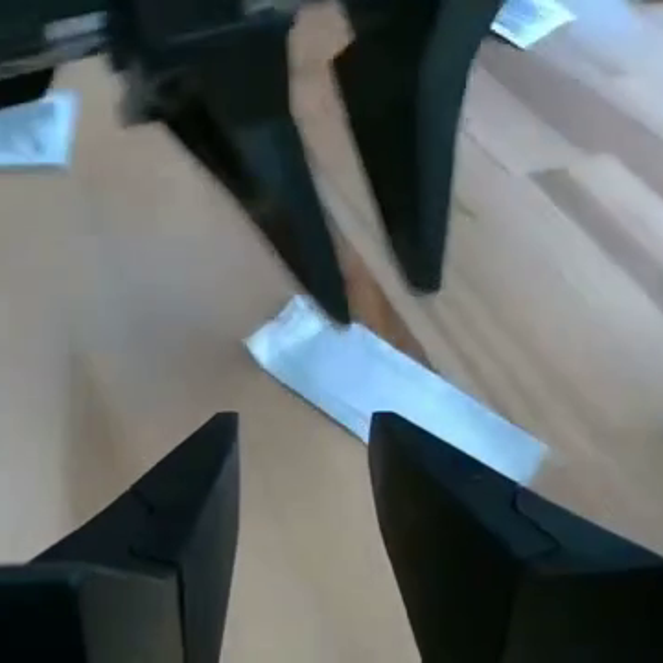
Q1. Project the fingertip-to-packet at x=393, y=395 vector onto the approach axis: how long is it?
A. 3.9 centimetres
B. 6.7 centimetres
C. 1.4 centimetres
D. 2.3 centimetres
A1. B

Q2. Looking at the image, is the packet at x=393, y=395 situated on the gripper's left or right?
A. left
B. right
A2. B

